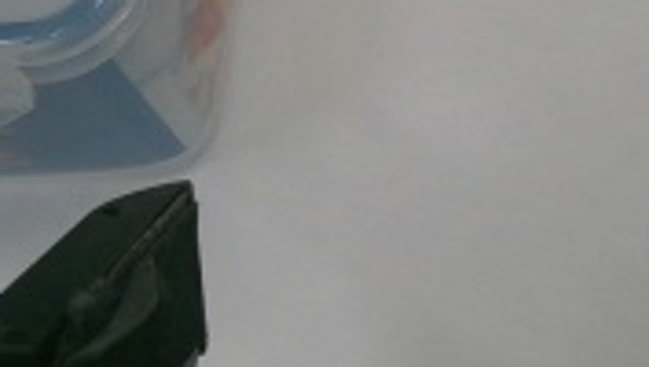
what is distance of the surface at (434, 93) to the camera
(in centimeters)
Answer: 21.6 cm.
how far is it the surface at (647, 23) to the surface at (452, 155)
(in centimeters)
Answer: 6.6 cm.
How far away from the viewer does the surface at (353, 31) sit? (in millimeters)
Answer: 232 mm.
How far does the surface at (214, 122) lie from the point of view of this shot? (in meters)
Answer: 0.226 m.
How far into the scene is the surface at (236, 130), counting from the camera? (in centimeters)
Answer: 22.7 cm.
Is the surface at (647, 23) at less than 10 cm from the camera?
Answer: Nope.
